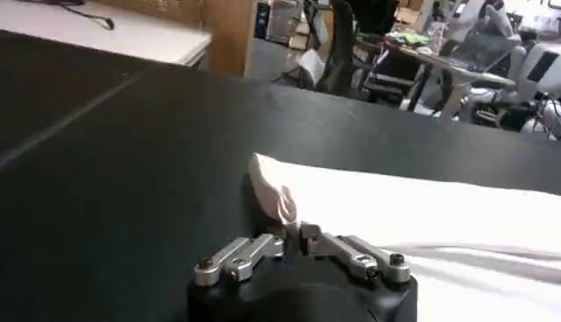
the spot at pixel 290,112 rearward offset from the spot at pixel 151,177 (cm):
17.7
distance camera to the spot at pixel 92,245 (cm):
18.5
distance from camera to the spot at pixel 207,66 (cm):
116.3
